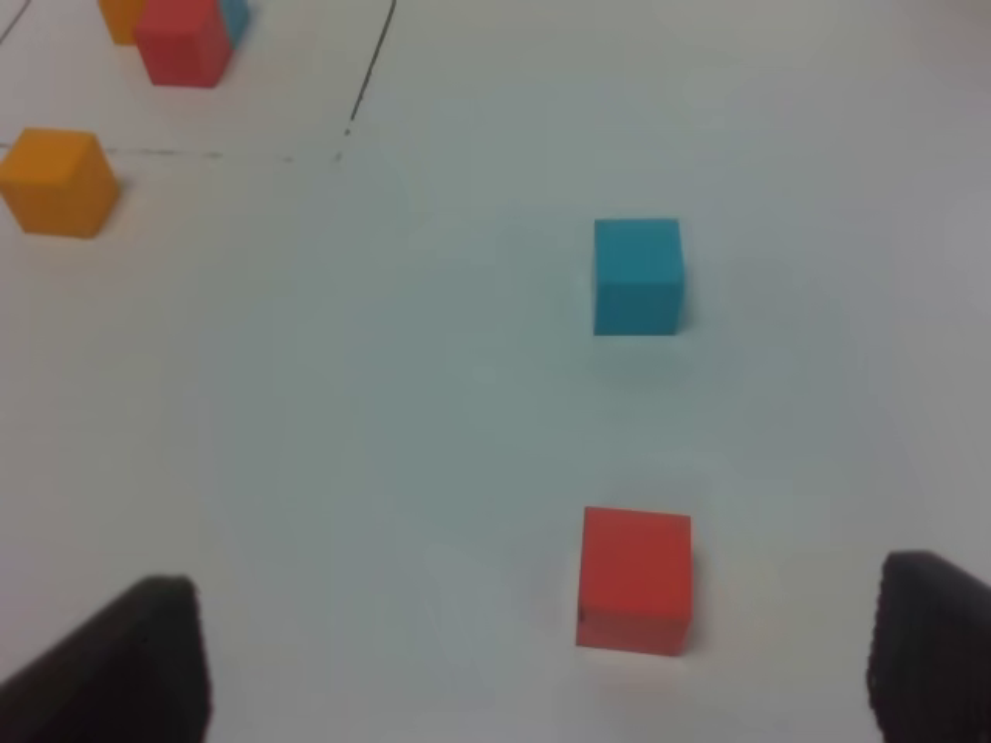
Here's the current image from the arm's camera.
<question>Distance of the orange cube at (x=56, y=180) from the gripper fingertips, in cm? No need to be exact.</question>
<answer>Approximately 42 cm.</answer>
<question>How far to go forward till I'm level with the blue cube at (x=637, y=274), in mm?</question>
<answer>Approximately 308 mm.</answer>
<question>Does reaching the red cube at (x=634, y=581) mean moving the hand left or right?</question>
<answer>Right.</answer>
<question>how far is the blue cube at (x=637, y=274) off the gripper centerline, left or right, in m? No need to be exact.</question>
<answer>Right: 0.07 m.</answer>
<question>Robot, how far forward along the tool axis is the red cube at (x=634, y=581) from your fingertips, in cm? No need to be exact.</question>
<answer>Approximately 18 cm.</answer>
